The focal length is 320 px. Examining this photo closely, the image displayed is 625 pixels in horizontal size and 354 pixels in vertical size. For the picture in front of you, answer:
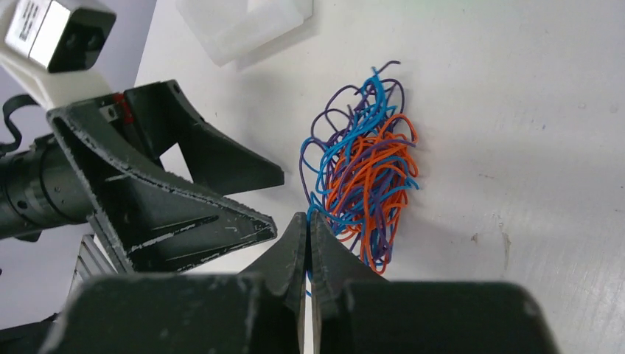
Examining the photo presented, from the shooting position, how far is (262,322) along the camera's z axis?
0.113ft

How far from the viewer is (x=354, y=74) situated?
0.829 feet

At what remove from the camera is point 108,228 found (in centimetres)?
16.7

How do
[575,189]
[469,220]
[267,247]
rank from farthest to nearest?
1. [267,247]
2. [469,220]
3. [575,189]

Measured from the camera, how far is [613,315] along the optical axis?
0.456 ft

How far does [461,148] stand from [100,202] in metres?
0.206

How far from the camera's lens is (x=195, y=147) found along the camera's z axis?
0.262 metres

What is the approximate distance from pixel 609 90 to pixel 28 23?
301 mm

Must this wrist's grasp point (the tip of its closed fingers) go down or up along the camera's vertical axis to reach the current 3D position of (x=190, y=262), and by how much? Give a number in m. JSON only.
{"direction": "down", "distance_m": 0.032}

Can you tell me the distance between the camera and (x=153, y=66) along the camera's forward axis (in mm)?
517

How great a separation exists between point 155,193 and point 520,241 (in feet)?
0.653

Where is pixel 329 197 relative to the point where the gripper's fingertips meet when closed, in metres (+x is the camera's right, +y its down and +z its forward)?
(0.015, -0.004, 0.059)

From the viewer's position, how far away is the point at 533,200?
164 mm

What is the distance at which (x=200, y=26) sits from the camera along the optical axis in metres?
0.318

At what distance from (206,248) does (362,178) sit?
0.345 feet

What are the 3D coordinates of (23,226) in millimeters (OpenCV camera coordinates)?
(-186, 33, 205)

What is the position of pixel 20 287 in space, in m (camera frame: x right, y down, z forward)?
(-0.536, 0.207, 0.586)

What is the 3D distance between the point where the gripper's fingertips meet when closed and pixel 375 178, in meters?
0.071

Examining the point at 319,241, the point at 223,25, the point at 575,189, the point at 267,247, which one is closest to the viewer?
the point at 319,241

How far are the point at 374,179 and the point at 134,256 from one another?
0.148m

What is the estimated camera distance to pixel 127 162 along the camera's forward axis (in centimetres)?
16.2

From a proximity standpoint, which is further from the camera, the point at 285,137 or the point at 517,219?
the point at 285,137

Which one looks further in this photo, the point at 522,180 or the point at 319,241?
the point at 522,180

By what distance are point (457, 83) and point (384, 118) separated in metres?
0.050

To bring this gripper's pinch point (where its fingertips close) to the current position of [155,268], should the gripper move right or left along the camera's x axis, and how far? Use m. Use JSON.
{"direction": "left", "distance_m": 0.087}

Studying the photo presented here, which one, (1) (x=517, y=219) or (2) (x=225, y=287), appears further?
(1) (x=517, y=219)

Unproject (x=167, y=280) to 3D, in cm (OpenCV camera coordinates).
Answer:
(-1.5, 1.1, 3.3)
